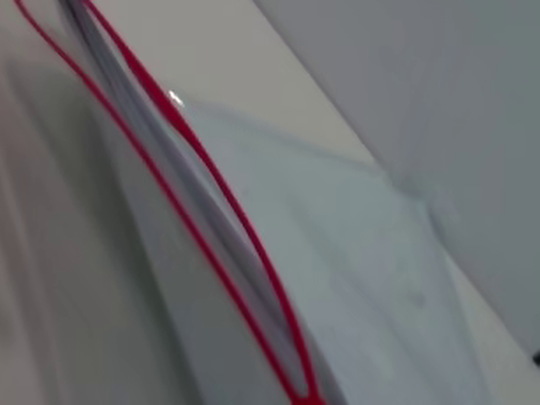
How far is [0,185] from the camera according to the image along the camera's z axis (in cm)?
30.8

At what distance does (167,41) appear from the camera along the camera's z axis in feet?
1.32

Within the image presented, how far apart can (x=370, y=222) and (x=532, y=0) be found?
0.10 meters

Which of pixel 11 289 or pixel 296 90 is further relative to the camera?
pixel 296 90

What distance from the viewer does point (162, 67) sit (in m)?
0.39

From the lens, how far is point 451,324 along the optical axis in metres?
0.41

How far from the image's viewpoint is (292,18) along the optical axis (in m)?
0.48

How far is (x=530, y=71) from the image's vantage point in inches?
16.45

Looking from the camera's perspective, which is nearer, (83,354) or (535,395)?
(83,354)

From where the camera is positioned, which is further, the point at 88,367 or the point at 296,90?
the point at 296,90

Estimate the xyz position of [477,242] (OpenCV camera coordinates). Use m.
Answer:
(0.085, 0.016, 0.447)

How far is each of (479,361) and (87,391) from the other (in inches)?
7.40

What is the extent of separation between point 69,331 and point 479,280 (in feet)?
0.70

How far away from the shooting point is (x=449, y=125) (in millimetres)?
443

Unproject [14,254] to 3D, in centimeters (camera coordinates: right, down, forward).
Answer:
(-7.2, 1.5, 29.5)

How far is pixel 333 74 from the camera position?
1.543 ft

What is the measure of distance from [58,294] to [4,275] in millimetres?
17

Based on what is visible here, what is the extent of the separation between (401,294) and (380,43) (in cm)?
11.2

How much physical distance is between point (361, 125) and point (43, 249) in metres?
0.20

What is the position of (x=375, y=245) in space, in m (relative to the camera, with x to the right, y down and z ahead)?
(0.041, 0.017, 0.415)

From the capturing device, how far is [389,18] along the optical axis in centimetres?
44.8
